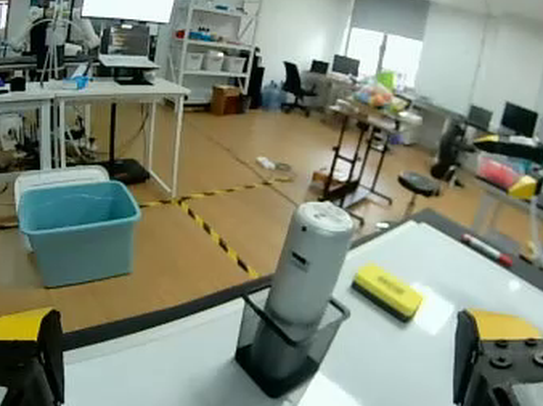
- How far into the scene is the spot at column 127, row 332, counting from the camera? A rough figure will do. Tell me briefly.
- I'd say 13 in.
- How far back from the lens is the spot at column 236, row 246? A rough figure will do. Tell me briefly.
- Close to 74 in.
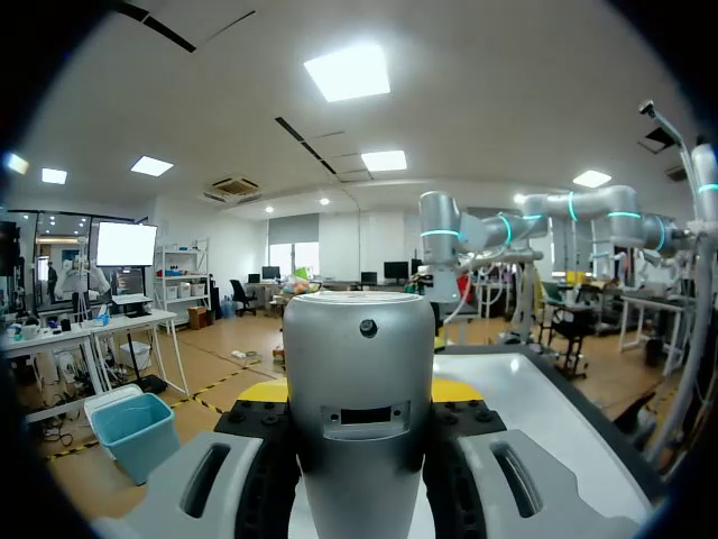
- How far into the scene is the spot at column 291, row 405, counting from the camera? A rough figure will do. Tell me briefly.
- I'd say 3 in.
- How far back from the lens is the spot at column 540, row 255? A rough figure will do. Tell me briefly.
- Close to 67 in.
